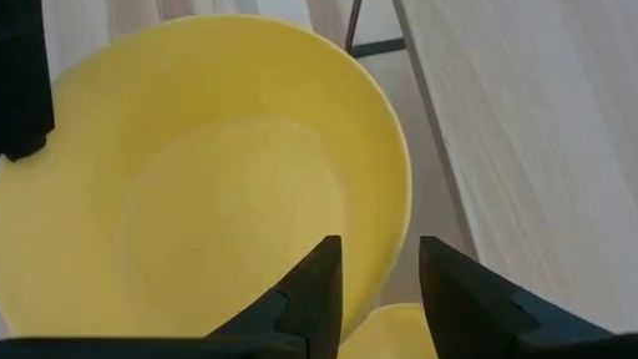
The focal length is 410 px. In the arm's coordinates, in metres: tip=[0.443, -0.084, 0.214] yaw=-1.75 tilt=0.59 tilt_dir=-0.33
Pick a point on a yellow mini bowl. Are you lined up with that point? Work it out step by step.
Yellow mini bowl: pixel (222, 155)
Where the gripper would land: (369, 252)
Error right in the image ≈ -0.053 m
Error up in the image ≈ 0.038 m
Image right, in the arm's axes = (cos(yaw), sin(yaw)) = (cos(-1.75), sin(-1.75)) = (-0.178, -0.984)
Image up, in the arm's axes = (-sin(yaw), cos(yaw)) = (0.984, -0.178)
Move = error right × image right + error up × image up = -0.053 × (-0.178, -0.984) + 0.038 × (0.984, -0.178) = (0.047, 0.045) m
New position = tip + move = (0.443, -0.084) + (0.047, 0.045) = (0.490, -0.039) m
Distance to move = √(0.047² + 0.045²) = 0.065 m
Lined up (within 0.02 m)? 0.065 ≥ 0.02, so no
